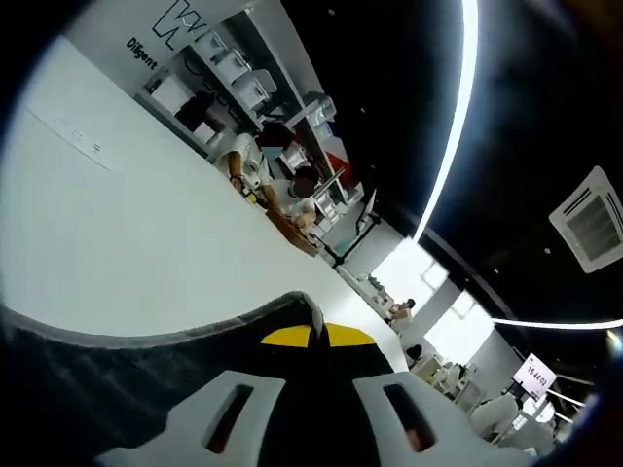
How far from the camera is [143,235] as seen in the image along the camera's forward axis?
0.153 m

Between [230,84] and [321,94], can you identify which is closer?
[230,84]

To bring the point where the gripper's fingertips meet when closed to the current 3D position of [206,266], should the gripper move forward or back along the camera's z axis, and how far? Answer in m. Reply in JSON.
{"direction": "forward", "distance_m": 0.103}

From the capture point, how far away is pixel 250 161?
1.420m

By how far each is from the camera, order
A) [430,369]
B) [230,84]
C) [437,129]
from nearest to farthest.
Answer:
[230,84] → [437,129] → [430,369]

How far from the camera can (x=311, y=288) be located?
581 millimetres

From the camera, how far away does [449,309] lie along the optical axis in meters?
4.511

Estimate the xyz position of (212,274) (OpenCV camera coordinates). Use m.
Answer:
(-0.124, 0.050, 0.223)

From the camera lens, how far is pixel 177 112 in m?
1.399

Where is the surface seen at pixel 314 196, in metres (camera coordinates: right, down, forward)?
(-0.012, -0.646, 3.500)

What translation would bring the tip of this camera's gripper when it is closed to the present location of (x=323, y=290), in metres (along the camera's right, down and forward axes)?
(0.030, 0.144, 0.563)

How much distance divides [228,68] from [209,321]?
6.534ft

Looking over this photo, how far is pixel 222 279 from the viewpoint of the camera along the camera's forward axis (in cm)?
23.5

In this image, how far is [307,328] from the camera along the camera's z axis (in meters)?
0.098

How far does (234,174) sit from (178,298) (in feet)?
3.388

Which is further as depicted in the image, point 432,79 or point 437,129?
point 437,129

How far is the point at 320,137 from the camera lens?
8.937 ft

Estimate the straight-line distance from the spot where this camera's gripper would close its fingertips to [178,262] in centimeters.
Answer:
15.4

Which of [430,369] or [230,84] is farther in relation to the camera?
[430,369]

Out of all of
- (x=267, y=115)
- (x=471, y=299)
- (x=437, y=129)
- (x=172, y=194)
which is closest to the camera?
(x=172, y=194)

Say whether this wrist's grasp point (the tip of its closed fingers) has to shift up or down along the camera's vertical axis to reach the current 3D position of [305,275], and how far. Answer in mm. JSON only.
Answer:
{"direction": "down", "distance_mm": 84}

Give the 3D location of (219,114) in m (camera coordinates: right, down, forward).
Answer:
(-1.184, -1.472, 2.028)

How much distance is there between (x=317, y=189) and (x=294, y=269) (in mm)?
2983

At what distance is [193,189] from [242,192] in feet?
1.776

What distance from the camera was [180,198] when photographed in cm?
29.9

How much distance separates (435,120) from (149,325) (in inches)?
110.36

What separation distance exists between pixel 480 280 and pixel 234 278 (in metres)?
5.586
